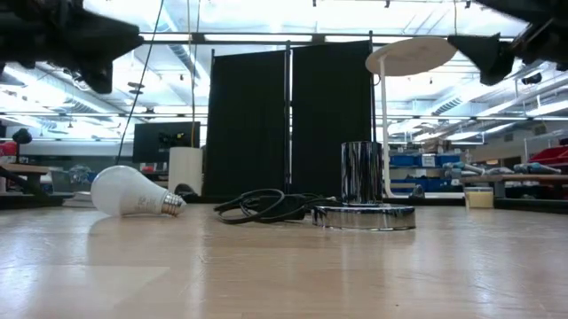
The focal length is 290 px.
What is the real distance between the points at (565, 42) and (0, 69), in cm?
73.4
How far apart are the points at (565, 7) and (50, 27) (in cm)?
55.2
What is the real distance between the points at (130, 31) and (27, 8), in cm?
9.8
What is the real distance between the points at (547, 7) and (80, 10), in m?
0.518
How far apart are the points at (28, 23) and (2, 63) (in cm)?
16.7
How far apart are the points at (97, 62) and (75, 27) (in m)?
0.046
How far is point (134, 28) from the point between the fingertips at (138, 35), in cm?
1.3
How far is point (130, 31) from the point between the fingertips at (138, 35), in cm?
1.5
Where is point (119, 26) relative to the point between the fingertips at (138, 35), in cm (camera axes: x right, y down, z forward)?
-1.4, -0.3, -1.9
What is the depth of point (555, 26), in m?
0.342
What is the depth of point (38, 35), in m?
0.331
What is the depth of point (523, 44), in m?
0.379
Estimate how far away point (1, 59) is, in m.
0.350
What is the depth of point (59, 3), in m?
0.324
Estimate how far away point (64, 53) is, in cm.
37.3
